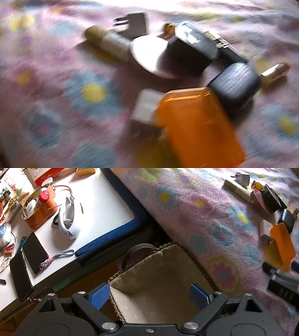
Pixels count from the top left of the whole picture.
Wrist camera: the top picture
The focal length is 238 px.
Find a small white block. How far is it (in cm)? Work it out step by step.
Position in the image: (146, 109)
Endpoints: (136, 102), (156, 109)
Span in the image = √((156 − 136)² + (109 − 102)²) = 21 px
Actual span ≈ 2.0 cm
Distance = focal length × actual span ÷ span in the image = 238 × 2.0 ÷ 21 = 22.7 cm
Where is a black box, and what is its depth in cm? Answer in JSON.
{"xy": [192, 46], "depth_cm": 26.1}
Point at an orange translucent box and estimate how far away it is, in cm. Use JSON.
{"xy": [202, 133], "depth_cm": 20.6}
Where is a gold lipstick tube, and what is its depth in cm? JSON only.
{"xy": [275, 71], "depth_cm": 29.6}
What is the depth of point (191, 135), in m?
0.205
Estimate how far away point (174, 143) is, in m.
0.203
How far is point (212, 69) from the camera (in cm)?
30.1
